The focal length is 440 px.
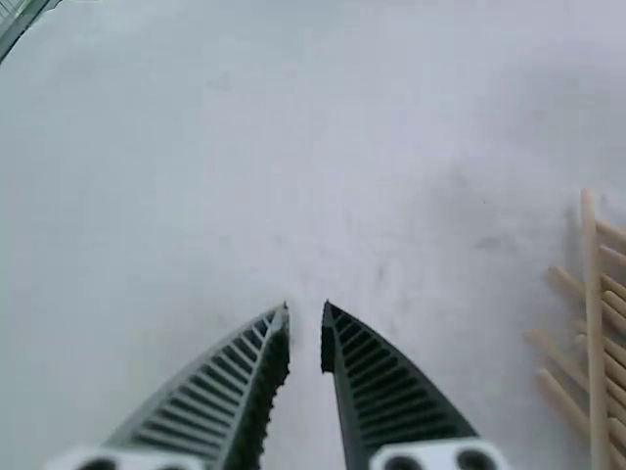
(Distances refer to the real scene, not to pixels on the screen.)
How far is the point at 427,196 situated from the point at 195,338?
135 mm

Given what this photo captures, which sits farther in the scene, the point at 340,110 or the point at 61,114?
the point at 61,114

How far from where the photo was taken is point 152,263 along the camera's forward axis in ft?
0.816

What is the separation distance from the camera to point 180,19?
368 millimetres

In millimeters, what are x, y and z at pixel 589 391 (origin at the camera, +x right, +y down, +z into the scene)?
(105, 59, 163)

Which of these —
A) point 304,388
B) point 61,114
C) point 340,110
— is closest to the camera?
point 304,388

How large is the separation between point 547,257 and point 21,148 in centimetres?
36.0

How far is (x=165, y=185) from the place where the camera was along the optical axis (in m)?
0.276

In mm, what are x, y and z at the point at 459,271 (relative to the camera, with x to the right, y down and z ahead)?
(70, 19, 201)

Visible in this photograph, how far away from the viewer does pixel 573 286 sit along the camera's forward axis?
7.29 inches

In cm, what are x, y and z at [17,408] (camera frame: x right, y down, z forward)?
(-14.7, 9.2, 22.8)

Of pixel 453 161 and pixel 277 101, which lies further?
pixel 277 101

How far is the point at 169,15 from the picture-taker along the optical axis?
37.5cm

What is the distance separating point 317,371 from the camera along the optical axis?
19.4cm

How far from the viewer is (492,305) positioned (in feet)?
0.624

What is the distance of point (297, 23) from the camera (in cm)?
32.2

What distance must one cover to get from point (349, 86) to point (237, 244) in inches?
4.77

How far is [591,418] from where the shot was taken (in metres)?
0.159

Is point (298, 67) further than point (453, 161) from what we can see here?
Yes

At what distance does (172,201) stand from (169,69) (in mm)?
128

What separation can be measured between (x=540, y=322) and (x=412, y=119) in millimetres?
126

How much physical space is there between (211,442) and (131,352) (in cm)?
15.8

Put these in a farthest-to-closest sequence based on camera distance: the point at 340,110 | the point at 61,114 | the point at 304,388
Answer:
the point at 61,114 → the point at 340,110 → the point at 304,388
